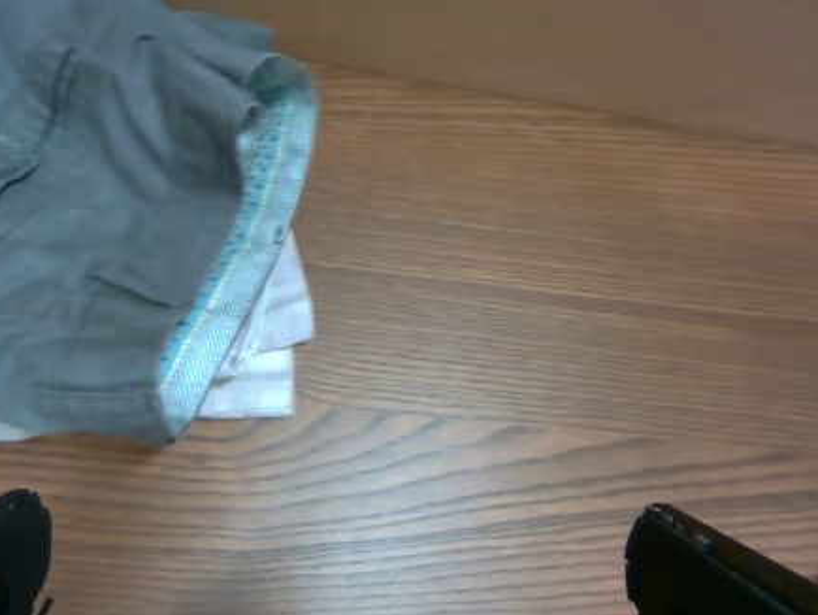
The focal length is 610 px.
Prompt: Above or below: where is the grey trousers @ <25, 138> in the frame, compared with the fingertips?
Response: above

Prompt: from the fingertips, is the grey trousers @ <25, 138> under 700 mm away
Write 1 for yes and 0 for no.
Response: 1

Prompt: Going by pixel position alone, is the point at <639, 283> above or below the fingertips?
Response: above

